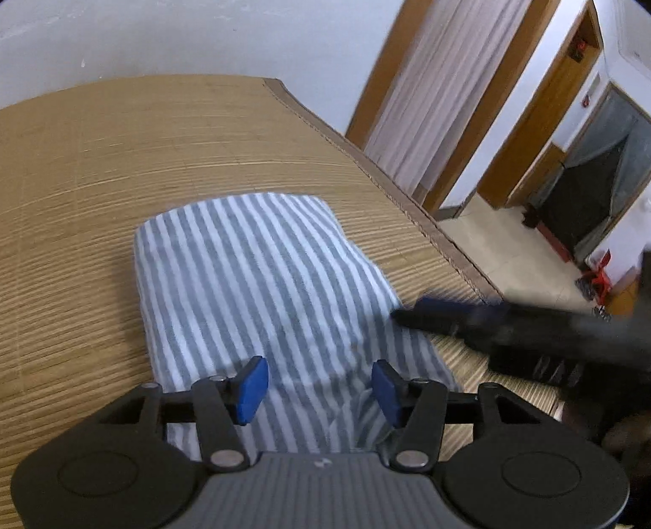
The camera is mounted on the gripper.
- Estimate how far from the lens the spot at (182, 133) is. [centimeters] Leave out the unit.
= 37.4
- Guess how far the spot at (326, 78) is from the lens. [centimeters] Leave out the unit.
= 83.3
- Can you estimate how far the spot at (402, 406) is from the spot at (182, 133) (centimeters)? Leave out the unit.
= 42.2
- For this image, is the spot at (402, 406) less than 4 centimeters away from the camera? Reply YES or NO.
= NO.
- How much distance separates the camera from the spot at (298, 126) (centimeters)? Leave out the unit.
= 50.1
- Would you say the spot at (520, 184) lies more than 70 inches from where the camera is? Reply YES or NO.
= YES.
